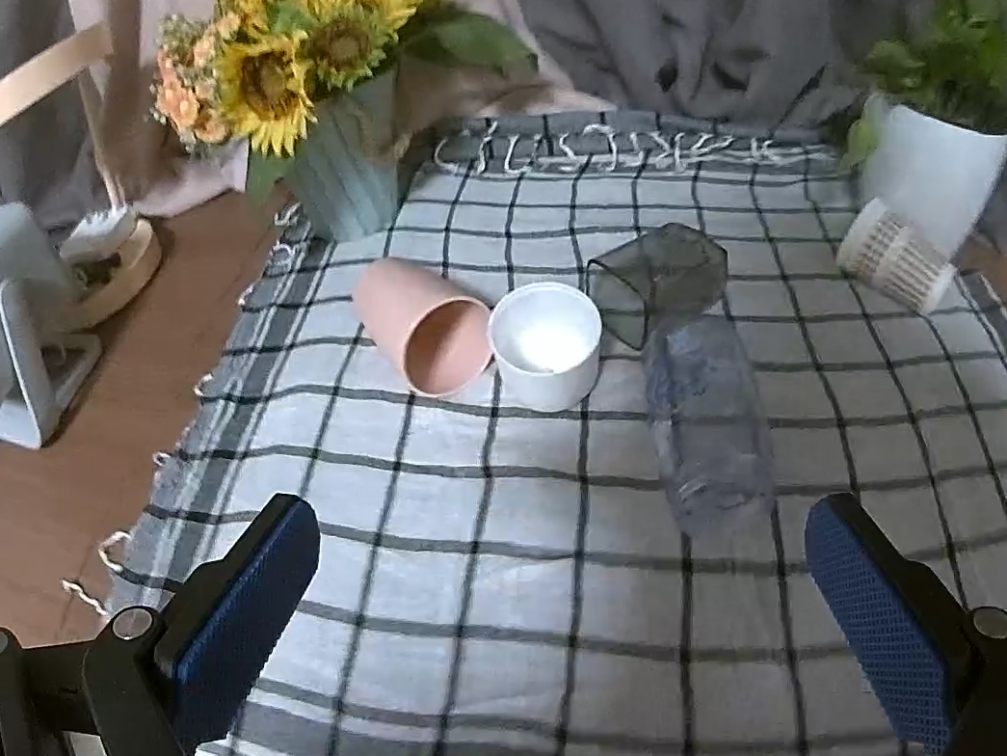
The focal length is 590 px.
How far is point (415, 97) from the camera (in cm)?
57.7
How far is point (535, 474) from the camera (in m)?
0.351
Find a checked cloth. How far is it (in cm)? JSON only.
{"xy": [507, 647], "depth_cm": 27.3}
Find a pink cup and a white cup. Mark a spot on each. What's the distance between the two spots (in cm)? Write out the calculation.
Pink cup: pixel (437, 360), depth ~ 41.3 cm
White cup: pixel (544, 330), depth ~ 36.8 cm
Gap in the image plane ~ 8.1 cm
Depth gap = 41.3 - 36.8 = 4.5 cm
Total distance = sqrt(gap in the image plane**2 + depth gap**2) = sqrt(8.1**2 + 4.5**2) = 9.3 cm
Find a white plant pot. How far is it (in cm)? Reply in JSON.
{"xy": [935, 173], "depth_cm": 40.6}
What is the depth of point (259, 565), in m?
0.081
